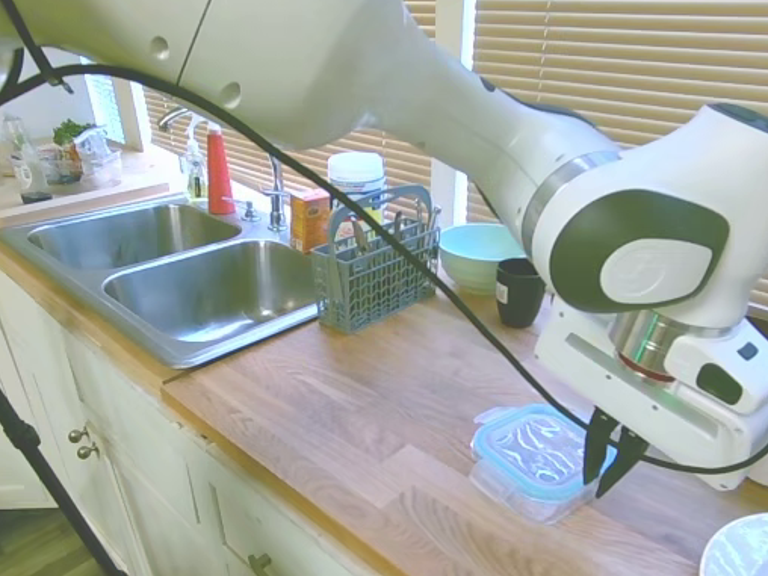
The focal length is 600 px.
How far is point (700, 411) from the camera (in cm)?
44.5
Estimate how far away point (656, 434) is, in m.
0.478
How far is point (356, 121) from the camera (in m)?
0.297
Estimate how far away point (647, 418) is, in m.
0.480
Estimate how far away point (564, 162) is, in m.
0.374
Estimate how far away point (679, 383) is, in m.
0.445
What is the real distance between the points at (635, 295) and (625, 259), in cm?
2.8
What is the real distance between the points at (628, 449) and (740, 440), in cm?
10.7
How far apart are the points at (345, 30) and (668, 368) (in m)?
0.317
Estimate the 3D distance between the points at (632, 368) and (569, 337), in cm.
7.2
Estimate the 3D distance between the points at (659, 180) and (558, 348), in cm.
21.2
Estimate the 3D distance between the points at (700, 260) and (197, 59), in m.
0.292
